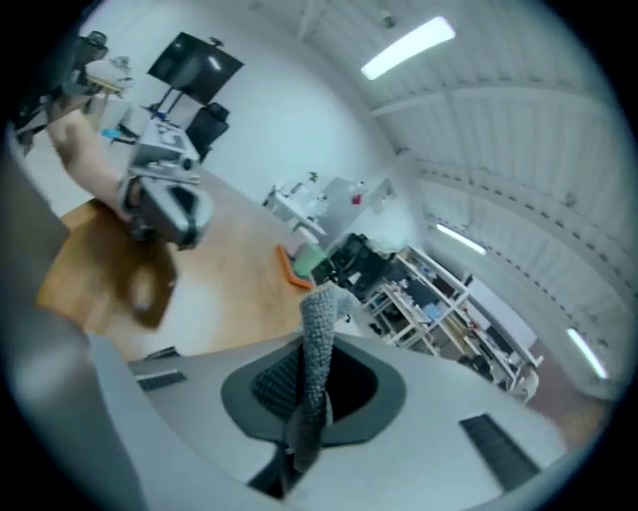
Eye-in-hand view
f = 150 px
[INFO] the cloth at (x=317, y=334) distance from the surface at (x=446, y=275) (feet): 12.3
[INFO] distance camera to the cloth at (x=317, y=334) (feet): 0.3
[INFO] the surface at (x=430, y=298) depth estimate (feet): 7.4
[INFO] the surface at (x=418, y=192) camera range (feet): 9.8
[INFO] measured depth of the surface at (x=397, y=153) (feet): 7.9
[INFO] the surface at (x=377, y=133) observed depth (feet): 7.0
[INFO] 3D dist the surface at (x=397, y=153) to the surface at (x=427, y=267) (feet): 8.8
